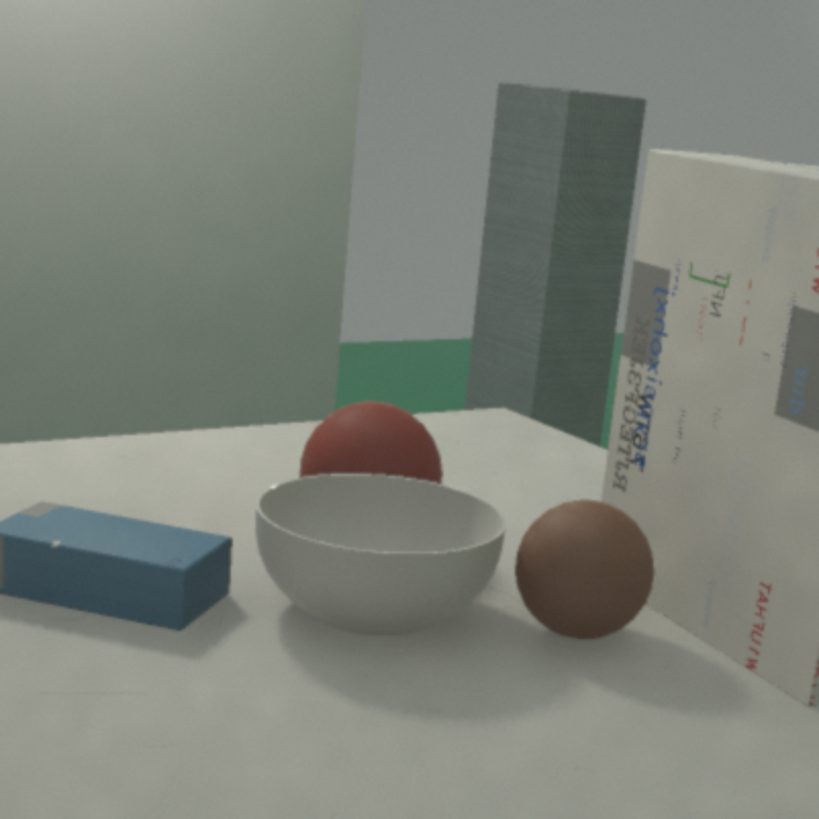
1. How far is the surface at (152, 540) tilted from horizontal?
0°.
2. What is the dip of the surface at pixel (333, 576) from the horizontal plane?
81°.
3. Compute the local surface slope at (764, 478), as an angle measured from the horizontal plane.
90°.
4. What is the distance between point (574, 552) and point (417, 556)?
2.5 inches.
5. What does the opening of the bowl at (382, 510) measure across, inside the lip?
3.9 inches.
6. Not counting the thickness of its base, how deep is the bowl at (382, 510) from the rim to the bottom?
1.6 inches.
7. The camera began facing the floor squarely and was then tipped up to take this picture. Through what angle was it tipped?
76°.
